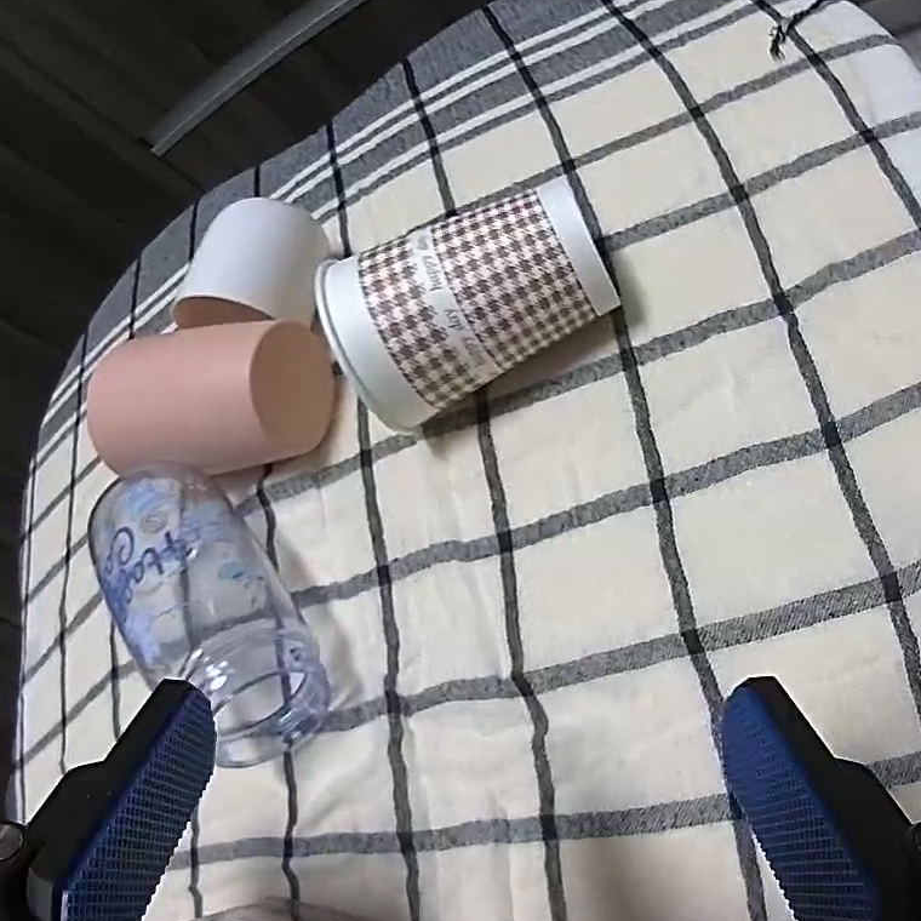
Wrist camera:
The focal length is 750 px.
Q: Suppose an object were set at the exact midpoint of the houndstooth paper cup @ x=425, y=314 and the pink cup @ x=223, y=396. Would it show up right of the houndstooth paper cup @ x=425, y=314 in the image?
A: No.
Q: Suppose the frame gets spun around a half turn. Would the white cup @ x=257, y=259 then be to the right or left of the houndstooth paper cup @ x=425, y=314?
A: Right.
